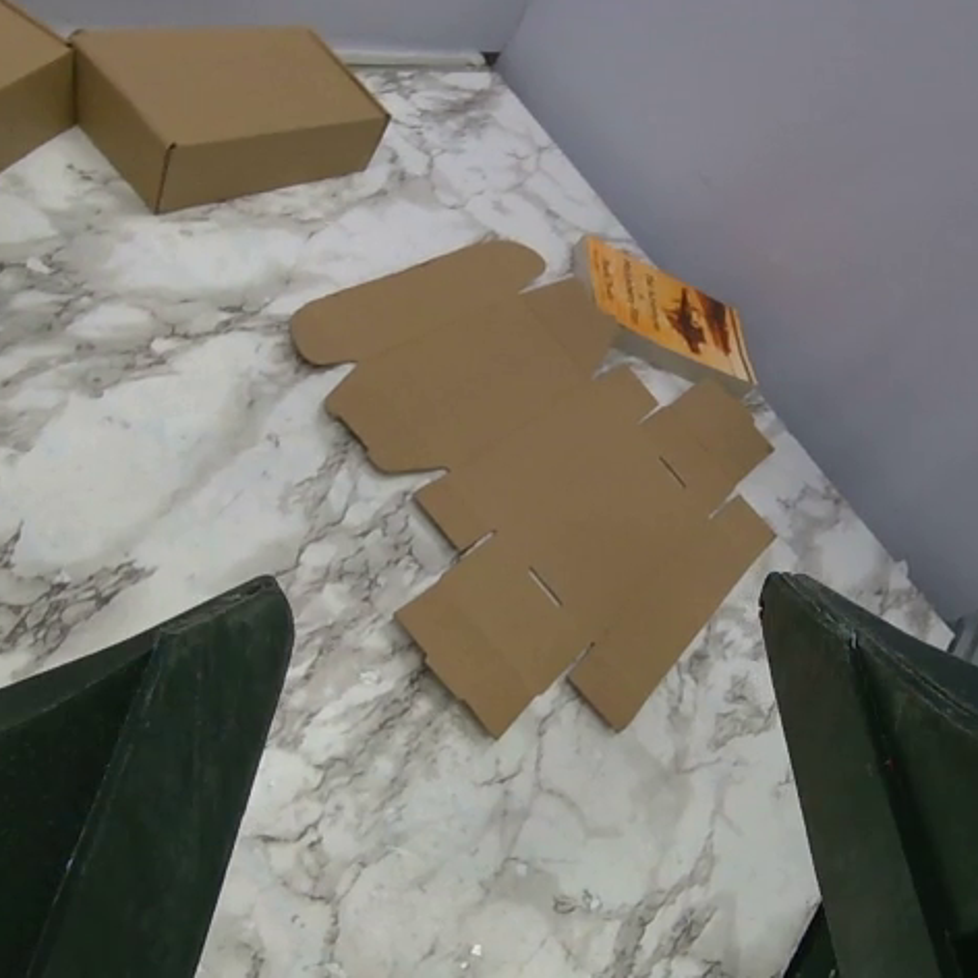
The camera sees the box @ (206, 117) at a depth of 19.1 in.
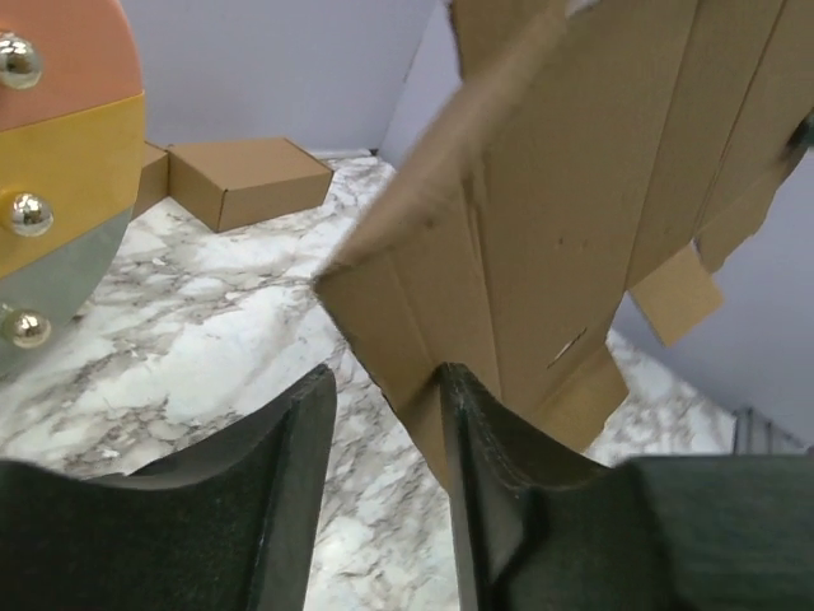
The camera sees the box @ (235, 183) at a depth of 20.5 in.
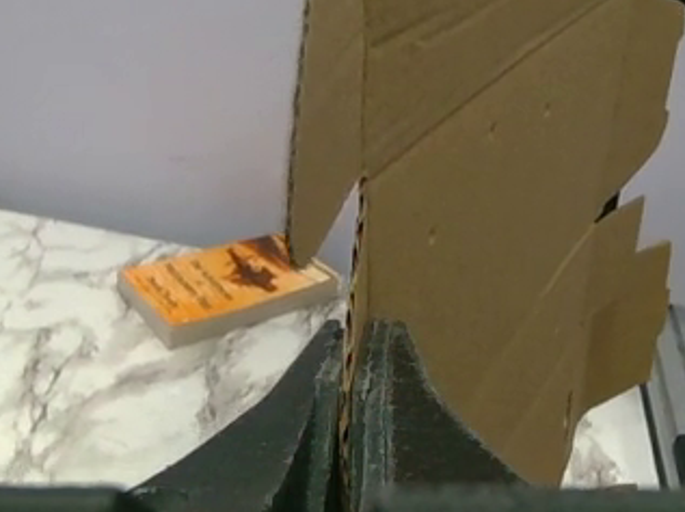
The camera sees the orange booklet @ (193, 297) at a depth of 29.6 in.
